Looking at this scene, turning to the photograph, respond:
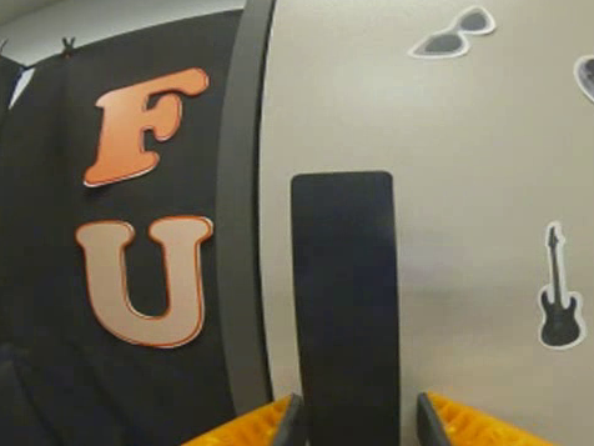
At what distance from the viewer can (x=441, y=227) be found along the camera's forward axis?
15.5 cm

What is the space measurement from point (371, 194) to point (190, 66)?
32.98 inches

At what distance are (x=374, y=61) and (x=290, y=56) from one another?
42 mm

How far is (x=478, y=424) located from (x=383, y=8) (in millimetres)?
221

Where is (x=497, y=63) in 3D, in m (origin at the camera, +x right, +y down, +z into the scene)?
(0.095, -0.092, 0.163)

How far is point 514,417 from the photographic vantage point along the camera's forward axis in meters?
0.133

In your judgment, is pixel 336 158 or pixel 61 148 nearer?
pixel 336 158

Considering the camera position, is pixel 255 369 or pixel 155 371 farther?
pixel 155 371

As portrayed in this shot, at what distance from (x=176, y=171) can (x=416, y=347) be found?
0.725 meters

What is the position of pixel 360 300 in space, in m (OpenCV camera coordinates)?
(0.025, 0.035, 0.155)

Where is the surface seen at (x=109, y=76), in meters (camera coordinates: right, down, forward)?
(-0.490, -0.421, 0.872)

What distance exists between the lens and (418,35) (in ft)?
0.574

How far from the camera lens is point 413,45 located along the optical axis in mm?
175

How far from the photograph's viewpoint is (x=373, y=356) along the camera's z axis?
0.151 metres

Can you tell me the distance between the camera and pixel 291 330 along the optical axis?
0.519ft

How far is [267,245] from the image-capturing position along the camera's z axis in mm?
167

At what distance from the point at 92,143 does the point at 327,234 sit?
2.824 ft

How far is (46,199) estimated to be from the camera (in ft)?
2.680

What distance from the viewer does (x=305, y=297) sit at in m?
0.159

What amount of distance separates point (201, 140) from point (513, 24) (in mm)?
704

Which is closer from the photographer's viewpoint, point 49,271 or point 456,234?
point 456,234
